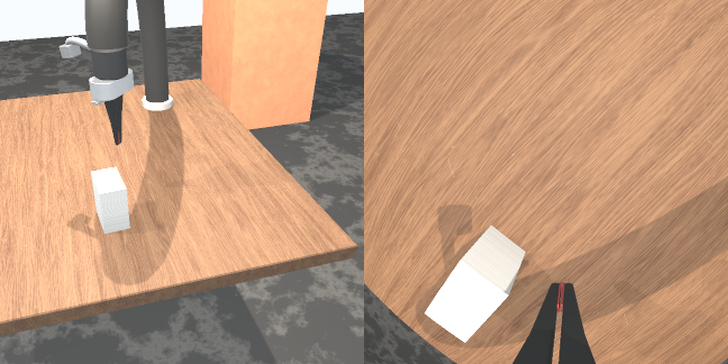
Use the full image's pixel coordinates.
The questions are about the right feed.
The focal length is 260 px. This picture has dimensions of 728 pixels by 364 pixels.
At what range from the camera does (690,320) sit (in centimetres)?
28.0

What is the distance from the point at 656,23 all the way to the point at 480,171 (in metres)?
0.247

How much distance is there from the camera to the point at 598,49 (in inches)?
9.48

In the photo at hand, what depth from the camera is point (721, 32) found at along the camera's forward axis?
0.721 ft

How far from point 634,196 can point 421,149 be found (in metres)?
0.241

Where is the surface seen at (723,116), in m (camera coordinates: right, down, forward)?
(0.193, -0.074, 0.237)

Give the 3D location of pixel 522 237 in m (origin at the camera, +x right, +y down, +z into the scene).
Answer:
(-0.026, 0.060, 0.281)

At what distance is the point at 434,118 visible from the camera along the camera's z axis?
0.269 metres

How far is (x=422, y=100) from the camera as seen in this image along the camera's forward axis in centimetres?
26.7

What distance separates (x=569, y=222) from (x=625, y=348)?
20.3 centimetres

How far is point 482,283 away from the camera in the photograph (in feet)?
0.644

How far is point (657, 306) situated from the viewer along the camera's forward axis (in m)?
0.281

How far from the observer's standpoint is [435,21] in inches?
9.86
